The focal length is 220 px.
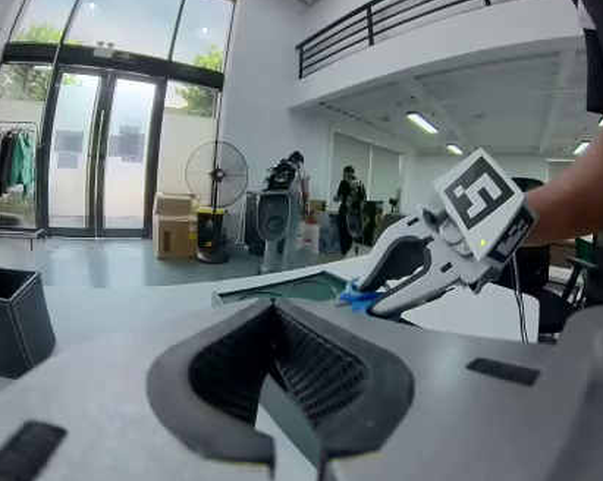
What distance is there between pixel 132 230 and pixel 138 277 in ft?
4.529

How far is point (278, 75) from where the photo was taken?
3340mm

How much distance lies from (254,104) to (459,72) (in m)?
3.222

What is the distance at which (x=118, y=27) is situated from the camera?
1.618m

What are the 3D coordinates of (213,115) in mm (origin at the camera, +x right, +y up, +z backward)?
(-1448, 2060, -3081)

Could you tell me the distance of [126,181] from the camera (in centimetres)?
259.1

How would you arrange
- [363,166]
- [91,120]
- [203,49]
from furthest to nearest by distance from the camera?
[363,166], [203,49], [91,120]

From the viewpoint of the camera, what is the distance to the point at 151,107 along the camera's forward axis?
2.456m

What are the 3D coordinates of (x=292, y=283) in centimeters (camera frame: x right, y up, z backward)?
(-1.7, -8.6, -44.6)

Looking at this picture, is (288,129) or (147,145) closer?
(147,145)

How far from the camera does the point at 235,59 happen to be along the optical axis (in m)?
2.784

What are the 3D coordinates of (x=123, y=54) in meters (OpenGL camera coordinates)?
(-2.564, 2.602, -1.846)

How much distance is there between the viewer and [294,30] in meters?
3.209

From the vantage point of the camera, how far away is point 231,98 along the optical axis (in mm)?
2978

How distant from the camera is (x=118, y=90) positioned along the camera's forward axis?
6.715 ft

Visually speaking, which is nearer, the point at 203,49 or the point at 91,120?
the point at 91,120

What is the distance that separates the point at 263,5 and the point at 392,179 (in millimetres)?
5801

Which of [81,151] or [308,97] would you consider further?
[308,97]

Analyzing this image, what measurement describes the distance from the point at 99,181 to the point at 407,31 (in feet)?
15.754

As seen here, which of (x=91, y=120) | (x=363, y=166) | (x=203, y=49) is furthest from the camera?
(x=363, y=166)

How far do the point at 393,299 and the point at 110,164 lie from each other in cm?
371.3

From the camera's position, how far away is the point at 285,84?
348.4 centimetres

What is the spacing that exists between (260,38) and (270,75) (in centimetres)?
75.3
